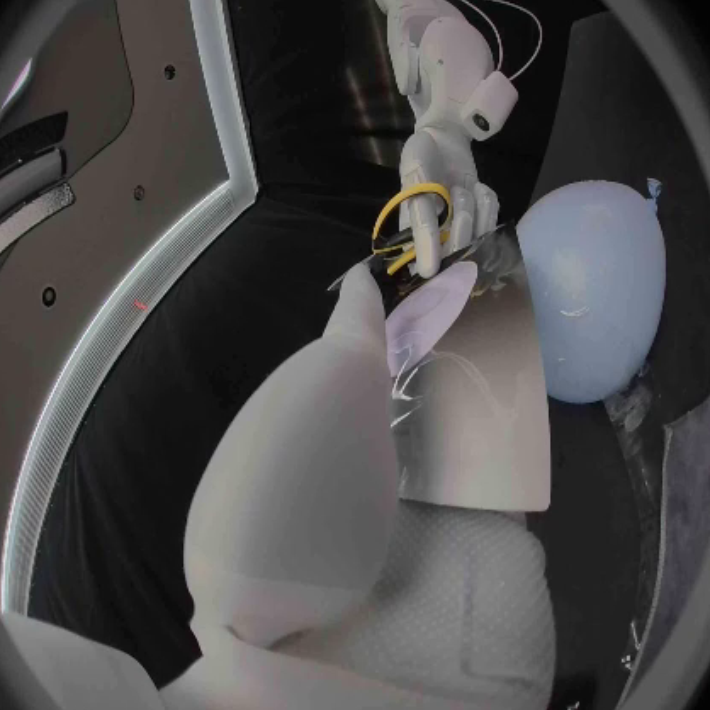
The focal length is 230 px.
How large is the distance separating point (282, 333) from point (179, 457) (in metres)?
0.555

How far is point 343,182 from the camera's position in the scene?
127.3 cm

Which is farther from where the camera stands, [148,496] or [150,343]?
[150,343]

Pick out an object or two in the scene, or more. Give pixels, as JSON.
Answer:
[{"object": "balloon", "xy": [597, 291]}, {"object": "packet", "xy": [481, 405]}]

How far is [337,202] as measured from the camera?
1.308 metres

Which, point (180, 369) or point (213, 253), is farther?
point (213, 253)

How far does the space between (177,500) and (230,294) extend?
2.567 ft

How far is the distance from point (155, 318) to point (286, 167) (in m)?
1.135

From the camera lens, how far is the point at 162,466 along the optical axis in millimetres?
623

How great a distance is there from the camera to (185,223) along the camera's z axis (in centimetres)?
109.5

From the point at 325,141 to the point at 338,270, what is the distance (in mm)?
724

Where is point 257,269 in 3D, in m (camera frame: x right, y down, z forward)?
(-0.505, -0.362, 1.098)

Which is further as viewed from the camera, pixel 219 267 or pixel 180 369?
pixel 219 267

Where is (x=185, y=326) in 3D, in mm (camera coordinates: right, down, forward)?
(-830, -120, 941)

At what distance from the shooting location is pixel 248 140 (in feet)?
4.059

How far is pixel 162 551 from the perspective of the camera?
48.2 cm

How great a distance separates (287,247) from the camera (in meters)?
1.167

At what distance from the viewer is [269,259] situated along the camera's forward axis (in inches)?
44.54
